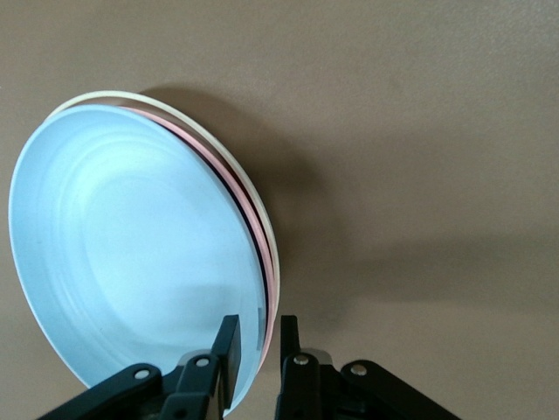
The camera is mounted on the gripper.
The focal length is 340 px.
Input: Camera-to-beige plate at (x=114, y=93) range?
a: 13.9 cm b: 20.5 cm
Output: b
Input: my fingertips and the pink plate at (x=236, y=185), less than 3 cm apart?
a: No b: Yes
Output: a
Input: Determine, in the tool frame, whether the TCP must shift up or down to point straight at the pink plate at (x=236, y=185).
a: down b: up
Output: b
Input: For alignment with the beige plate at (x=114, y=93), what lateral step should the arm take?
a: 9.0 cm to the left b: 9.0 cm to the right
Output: a
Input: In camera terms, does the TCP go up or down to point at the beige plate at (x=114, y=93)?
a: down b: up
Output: b
